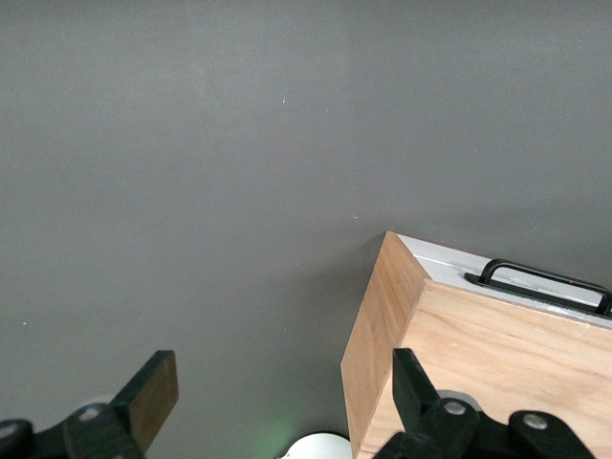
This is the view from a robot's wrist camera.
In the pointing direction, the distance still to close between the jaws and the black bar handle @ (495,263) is 27 centimeters.
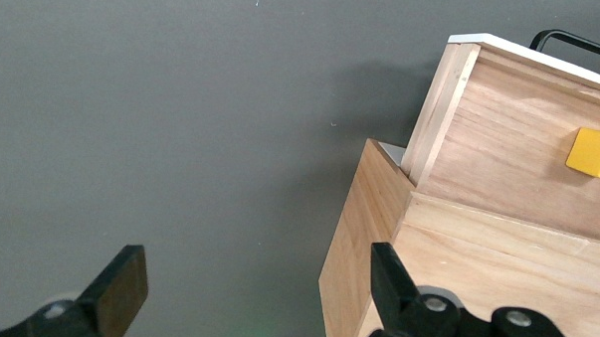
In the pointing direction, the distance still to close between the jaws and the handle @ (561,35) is 25 centimeters.
